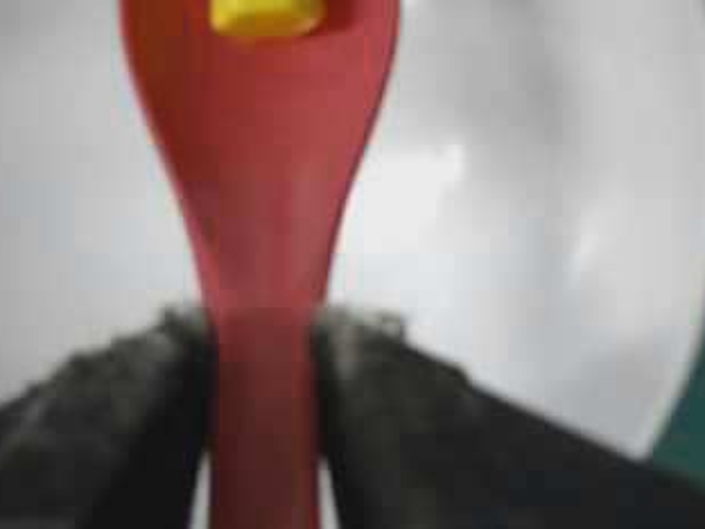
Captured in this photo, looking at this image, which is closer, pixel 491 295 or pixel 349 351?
pixel 349 351

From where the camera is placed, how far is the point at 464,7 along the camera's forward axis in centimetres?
23.0

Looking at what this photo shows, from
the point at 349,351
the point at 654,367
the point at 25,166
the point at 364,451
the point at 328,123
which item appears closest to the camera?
the point at 364,451

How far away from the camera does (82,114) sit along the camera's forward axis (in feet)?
0.81

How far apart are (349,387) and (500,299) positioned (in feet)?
0.37

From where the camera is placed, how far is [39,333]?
246 millimetres

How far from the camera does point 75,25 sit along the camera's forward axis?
0.800ft

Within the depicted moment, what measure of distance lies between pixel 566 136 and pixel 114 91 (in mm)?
77

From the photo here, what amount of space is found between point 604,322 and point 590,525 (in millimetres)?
125

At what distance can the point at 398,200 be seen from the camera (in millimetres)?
244

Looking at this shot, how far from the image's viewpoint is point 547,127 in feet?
0.74

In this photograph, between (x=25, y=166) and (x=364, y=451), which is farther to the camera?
(x=25, y=166)

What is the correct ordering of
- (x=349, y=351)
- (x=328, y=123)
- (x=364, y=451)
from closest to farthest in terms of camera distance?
(x=364, y=451) < (x=349, y=351) < (x=328, y=123)

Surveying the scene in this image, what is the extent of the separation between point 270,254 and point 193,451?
0.03 metres

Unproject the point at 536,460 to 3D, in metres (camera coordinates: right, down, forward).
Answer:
(0.013, 0.014, 0.102)

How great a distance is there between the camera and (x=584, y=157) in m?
0.22

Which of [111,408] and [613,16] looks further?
[613,16]

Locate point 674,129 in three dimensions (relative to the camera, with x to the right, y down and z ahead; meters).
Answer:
(0.044, -0.019, 0.205)

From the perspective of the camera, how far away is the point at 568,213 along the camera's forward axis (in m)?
0.22

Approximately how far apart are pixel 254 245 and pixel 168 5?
0.03 meters

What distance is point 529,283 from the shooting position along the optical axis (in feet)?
0.75

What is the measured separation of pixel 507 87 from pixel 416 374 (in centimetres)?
11.6

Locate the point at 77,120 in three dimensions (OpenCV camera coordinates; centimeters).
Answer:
(-4.7, -2.4, 24.7)
